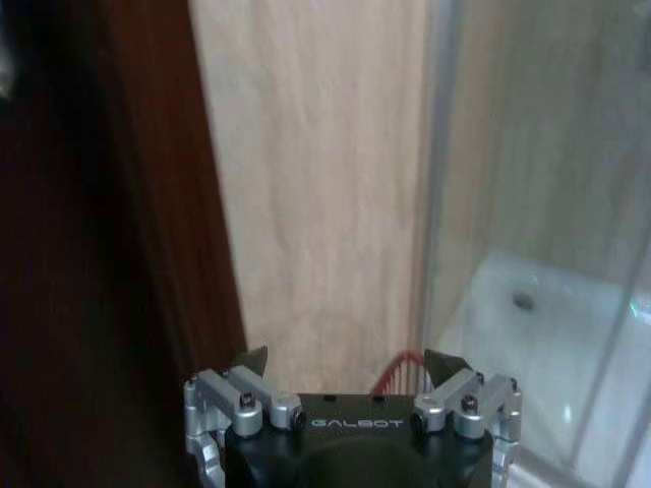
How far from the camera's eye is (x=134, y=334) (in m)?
0.376

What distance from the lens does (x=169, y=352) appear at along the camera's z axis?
36.7 cm

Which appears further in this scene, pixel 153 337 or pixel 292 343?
pixel 292 343

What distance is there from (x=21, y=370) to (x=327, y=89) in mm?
408

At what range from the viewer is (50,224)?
12.47 inches

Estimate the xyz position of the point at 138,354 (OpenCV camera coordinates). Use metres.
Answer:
(-0.222, 0.095, 0.385)

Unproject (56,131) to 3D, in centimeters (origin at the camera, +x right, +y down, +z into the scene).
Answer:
(-24.9, -7.8, 30.1)

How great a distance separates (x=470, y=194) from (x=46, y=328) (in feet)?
2.297

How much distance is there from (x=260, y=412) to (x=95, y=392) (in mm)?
358

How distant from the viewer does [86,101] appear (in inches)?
11.19

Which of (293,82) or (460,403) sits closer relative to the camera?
(460,403)

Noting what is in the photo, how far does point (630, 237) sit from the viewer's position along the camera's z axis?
1.833 feet

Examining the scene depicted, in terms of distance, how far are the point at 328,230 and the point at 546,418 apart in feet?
2.066

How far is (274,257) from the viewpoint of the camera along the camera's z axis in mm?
433

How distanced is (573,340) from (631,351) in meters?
0.089

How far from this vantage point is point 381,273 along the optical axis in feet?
2.257

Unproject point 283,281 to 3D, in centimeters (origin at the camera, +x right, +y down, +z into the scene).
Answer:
(-6.3, 3.6, 45.6)

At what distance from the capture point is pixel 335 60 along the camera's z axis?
441mm

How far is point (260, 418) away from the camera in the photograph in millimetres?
132

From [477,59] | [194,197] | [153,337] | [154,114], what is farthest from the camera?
[477,59]

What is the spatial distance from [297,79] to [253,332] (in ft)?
0.805

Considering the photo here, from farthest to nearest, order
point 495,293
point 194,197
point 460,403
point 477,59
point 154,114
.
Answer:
point 495,293, point 477,59, point 194,197, point 154,114, point 460,403

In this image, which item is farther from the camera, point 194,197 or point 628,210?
point 628,210
